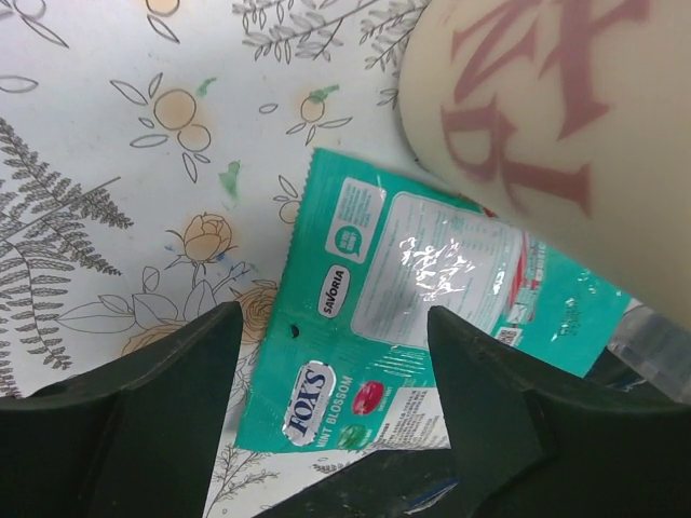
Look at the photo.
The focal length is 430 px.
1. Which is nearest the camera out of the beige bottle near 551,108 and the surface at 283,372?
(A) the surface at 283,372
(B) the beige bottle near 551,108
B
2. Which of these two is further from the camera: the surface at 617,469, the surface at 44,227?
(A) the surface at 44,227
(B) the surface at 617,469
A
3. How far away from the viewer does the surface at 186,142 sit?
(A) 13.4 cm
(B) 1.5 cm
(C) 3.1 cm
(D) 6.5 cm
A
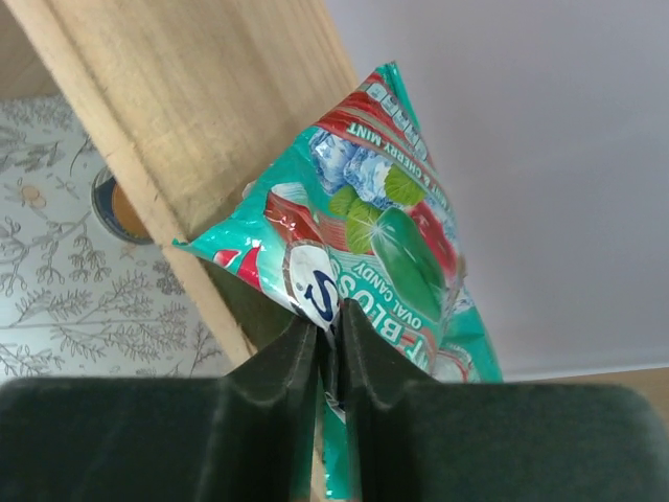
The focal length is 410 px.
4. Which is nearest the camera out of the teal-and-white candy bag near 387,241 and the surface at 598,211?
(A) the surface at 598,211
(B) the teal-and-white candy bag near 387,241
B
5. Which of these two is further from the camera: the surface at 539,220, the surface at 127,37?
(A) the surface at 539,220
(B) the surface at 127,37
A
6. How far away from the viewer does the surface at 571,313 sit?
(A) 31.9 cm
(B) 21.0 cm
(C) 13.8 cm
(D) 48.4 cm
A
